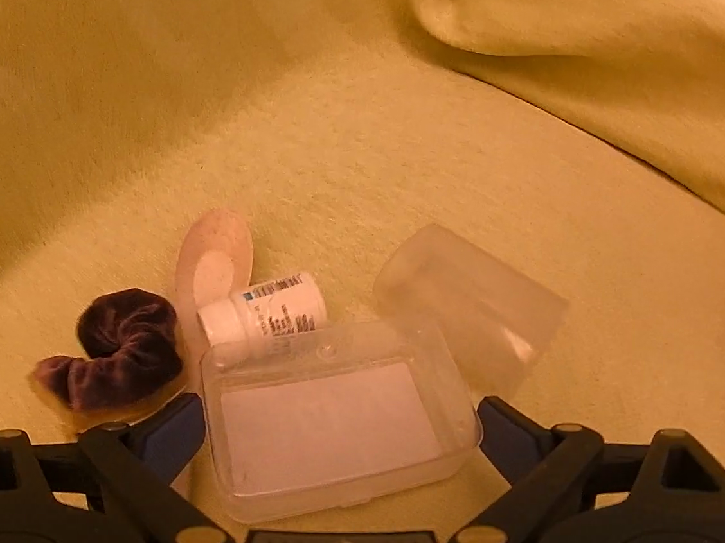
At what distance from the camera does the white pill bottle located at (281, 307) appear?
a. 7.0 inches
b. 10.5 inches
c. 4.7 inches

a.

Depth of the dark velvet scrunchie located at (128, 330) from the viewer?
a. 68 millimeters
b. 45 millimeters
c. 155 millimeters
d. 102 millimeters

c.

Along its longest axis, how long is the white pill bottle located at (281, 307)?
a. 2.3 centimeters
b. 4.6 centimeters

b.

